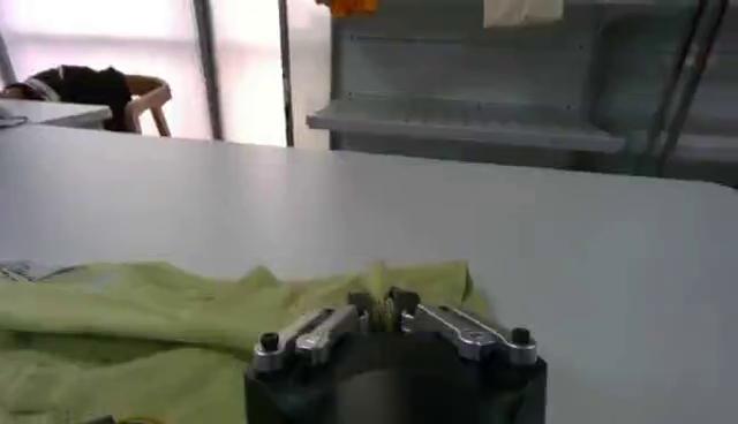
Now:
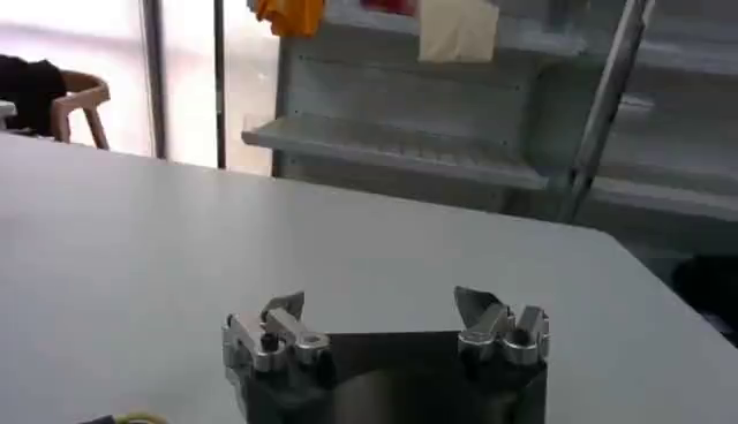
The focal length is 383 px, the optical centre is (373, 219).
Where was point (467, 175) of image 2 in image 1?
[537, 142]
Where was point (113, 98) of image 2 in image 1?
[174, 97]
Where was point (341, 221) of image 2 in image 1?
[450, 189]
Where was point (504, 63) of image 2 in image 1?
[566, 22]
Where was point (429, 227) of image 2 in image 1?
[537, 189]
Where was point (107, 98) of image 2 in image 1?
[170, 97]
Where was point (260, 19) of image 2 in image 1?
[319, 3]
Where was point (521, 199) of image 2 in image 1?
[589, 165]
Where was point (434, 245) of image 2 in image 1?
[550, 206]
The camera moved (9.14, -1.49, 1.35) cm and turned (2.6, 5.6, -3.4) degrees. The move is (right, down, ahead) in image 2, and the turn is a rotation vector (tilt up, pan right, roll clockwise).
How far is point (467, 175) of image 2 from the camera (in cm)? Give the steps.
In image 1: (537, 142)
Lens distortion: small
With the camera's turn undone = (537, 142) rotated by (-2.6, -5.6, 3.4) degrees = (497, 171)
Disparity in x = 497 − 467 = 30 px
Pixels from centre = 497 − 373 = 124 px
Depth = (focal length × move right − pixels from centre × move ahead) / disparity = (383 × 9.14 − 124 × 1.35) / 30 = (3500.62 − 167.4) / 30 = 3333.22 / 30 = 111.1 cm
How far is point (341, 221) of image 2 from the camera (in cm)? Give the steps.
In image 1: (450, 189)
Lens distortion: small
With the camera's turn undone = (450, 189) rotated by (-2.6, -5.6, 3.4) degrees = (413, 210)
Disparity in x = 413 − 341 = 72 px
Pixels from centre = 413 − 373 = 40 px
Depth = (focal length × move right − pixels from centre × move ahead) / disparity = (383 × 9.14 − 40 × 1.35) / 72 = (3500.62 − 54) / 72 = 3446.62 / 72 = 47.9 cm
